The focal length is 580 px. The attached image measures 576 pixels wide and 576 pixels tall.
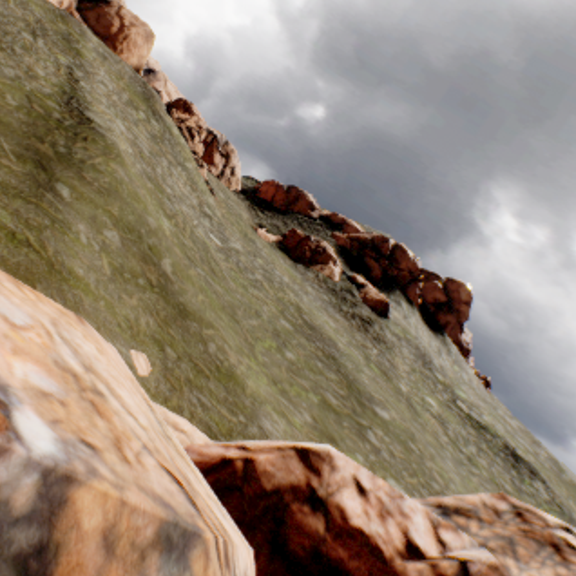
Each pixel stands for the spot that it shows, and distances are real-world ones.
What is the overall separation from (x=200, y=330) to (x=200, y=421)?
5.60 m

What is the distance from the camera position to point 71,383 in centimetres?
462

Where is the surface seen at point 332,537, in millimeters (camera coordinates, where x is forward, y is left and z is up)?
(10671, -619, -3912)

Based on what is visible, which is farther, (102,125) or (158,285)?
(102,125)

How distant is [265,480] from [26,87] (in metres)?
26.6

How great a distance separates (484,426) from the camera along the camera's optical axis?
5155 cm

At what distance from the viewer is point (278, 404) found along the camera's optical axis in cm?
2466

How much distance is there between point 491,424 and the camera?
2088 inches

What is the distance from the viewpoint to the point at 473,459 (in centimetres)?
4393

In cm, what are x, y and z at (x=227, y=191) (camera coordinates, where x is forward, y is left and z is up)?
(6021, 658, 1051)

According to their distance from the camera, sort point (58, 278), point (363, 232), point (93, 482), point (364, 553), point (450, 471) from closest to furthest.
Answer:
point (93, 482)
point (364, 553)
point (58, 278)
point (450, 471)
point (363, 232)

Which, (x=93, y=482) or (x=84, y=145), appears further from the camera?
(x=84, y=145)

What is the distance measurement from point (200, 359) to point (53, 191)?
28.4 feet

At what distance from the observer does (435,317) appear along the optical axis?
238 ft

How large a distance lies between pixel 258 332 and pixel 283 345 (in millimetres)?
1898

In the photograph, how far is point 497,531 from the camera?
14.5 m

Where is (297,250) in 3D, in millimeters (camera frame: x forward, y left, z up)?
(56905, -701, 4007)

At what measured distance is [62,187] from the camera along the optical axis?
73.6 feet

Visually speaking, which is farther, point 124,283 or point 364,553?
point 124,283

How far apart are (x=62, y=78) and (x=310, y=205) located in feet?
130

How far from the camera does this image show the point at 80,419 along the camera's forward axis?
4.10 meters

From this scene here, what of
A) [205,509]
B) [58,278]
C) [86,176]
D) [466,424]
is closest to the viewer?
[205,509]

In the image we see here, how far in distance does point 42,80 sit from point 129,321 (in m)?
19.7
